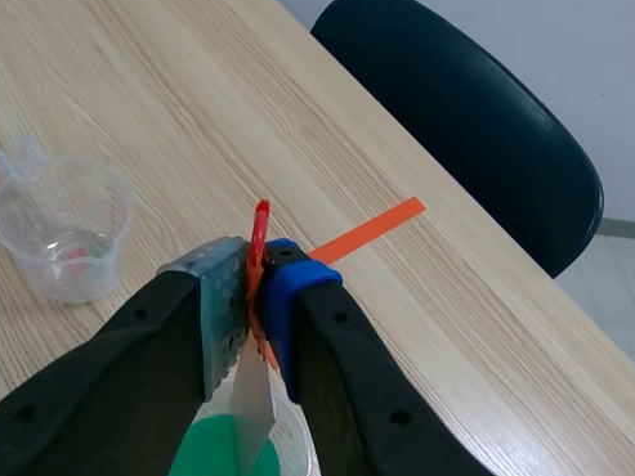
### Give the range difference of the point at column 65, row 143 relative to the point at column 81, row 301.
Something like 0.083 m.

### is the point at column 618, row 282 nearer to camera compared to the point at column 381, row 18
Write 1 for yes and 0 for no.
0

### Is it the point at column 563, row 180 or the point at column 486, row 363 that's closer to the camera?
The closer one is the point at column 486, row 363.

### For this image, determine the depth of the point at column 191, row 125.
0.526 m.

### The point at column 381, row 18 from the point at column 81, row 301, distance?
It's about 0.483 m.

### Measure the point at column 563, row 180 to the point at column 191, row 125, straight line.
The distance is about 0.399 m.

